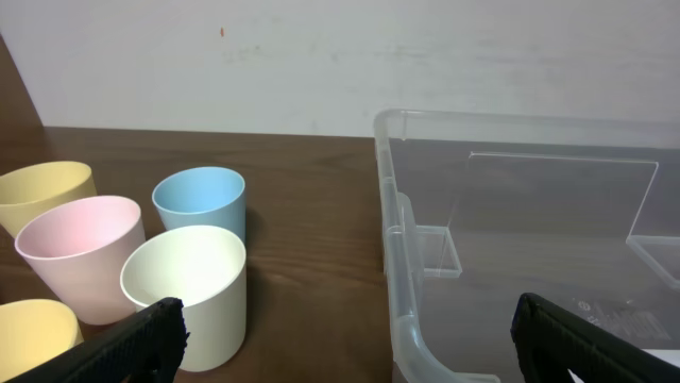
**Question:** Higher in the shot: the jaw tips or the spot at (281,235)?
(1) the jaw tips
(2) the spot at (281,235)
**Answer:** 2

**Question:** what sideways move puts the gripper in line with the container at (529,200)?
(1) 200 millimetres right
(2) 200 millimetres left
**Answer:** 1

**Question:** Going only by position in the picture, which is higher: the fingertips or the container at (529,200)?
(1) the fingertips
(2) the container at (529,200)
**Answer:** 2

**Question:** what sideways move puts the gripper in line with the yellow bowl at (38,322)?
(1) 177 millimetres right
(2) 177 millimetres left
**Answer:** 2

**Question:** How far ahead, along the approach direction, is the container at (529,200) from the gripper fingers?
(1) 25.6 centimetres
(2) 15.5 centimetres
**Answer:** 1

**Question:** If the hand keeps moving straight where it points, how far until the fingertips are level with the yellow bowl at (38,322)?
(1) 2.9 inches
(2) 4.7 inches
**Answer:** 1

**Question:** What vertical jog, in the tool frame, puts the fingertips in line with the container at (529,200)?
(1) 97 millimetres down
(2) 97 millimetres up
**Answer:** 1

